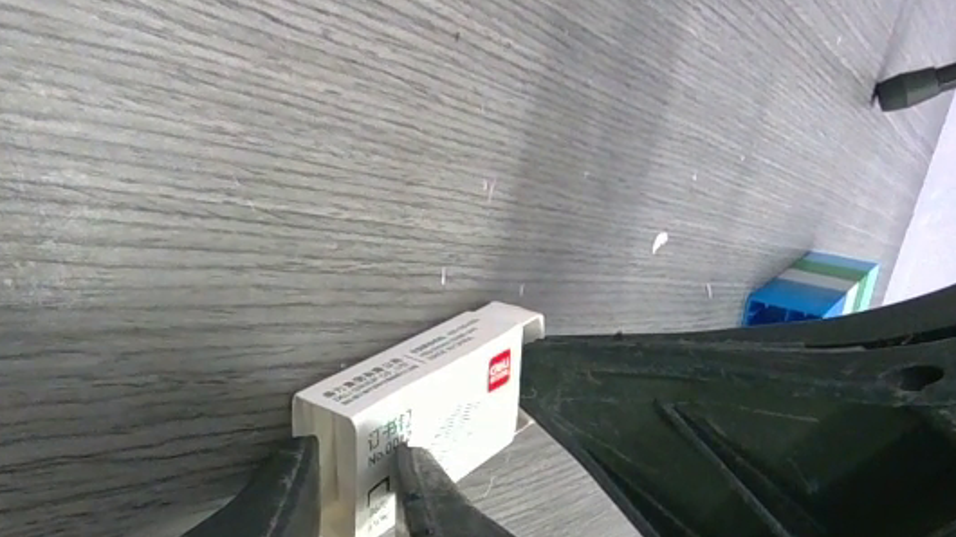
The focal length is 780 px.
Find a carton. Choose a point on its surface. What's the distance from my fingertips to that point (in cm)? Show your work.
Where the fingertips would meet: pixel (349, 458), depth ≈ 14.9 cm
Carton: pixel (422, 404), depth ≈ 15.1 cm
Forward = object depth - fingertip depth = 15.1 - 14.9 = 0.2 cm
Right of the fingertips ≈ 1.4 cm
Down from the fingertips ≈ -1.0 cm
Straight-line distance = √(forward² + right² + down²) = √(0.2² + 1.4² + (-1.0)²) = 1.7 cm
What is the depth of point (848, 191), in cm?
43.7
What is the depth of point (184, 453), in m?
0.13
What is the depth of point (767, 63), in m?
0.28
